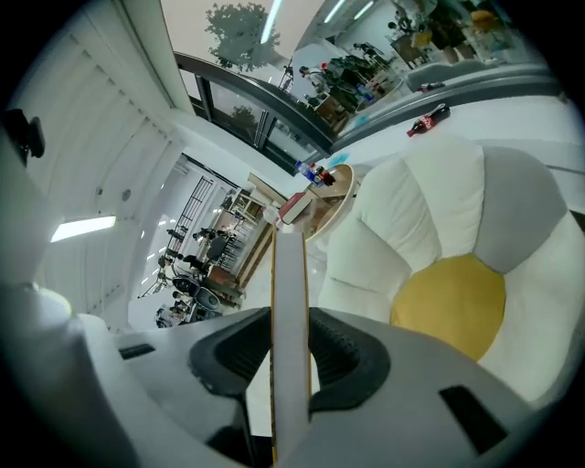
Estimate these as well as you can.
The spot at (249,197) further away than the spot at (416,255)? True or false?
true
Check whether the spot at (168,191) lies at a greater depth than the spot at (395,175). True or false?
true
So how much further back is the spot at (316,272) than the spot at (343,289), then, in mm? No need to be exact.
approx. 668 millimetres
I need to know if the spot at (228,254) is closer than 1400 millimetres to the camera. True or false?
false
